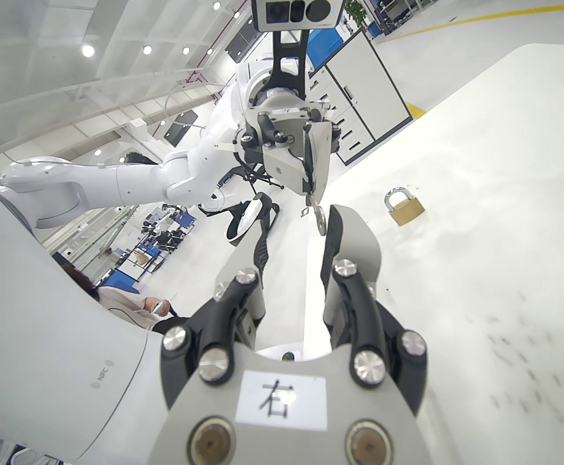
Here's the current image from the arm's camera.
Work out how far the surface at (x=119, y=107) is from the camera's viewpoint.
Approximately 188.6 in.
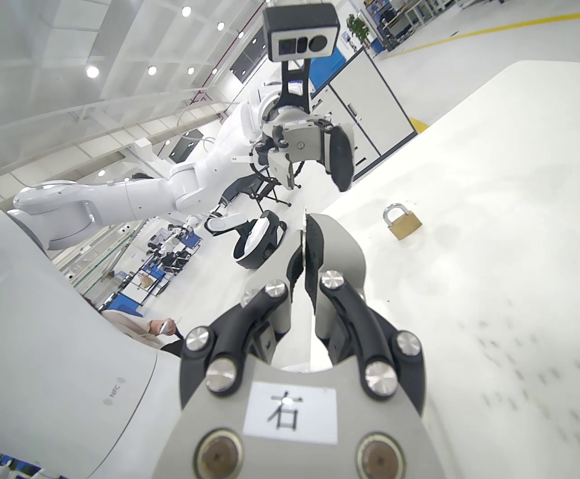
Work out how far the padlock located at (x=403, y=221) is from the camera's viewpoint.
Approximately 13.5 in.
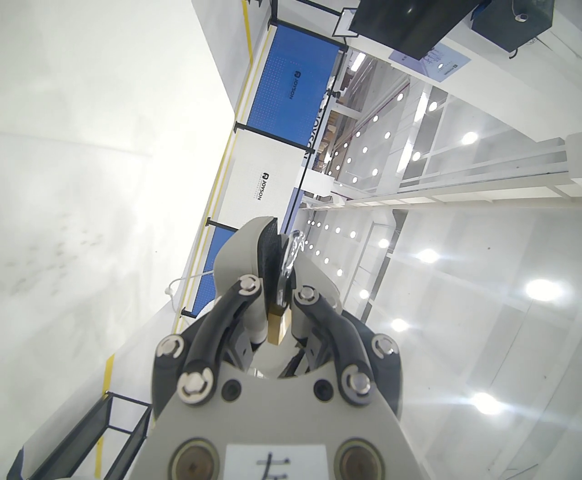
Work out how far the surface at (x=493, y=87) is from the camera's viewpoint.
Approximately 100.3 in.
